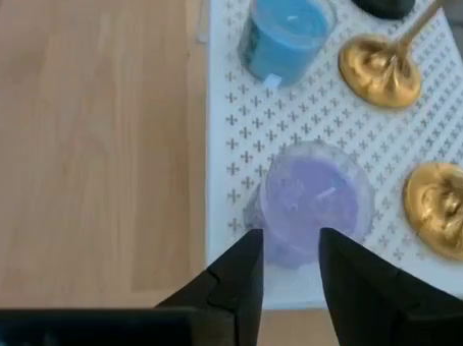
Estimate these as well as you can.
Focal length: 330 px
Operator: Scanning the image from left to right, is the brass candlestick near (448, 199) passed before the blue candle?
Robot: No
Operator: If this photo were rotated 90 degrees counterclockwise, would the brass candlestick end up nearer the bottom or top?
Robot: Top
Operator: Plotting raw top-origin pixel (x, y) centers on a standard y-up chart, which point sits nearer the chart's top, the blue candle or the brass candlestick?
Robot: The brass candlestick
